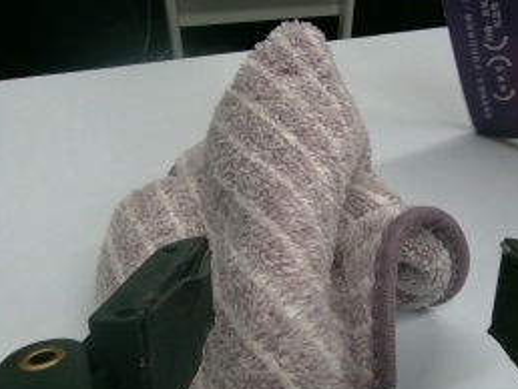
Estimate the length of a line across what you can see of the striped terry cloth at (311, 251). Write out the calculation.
Actual size ≈ 14.1 cm
Edge pixels: (103, 251), (468, 251)
Apparent size = 468 - 103 = 365 px
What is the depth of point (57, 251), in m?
0.212
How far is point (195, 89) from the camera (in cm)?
35.1
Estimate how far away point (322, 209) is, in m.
0.148
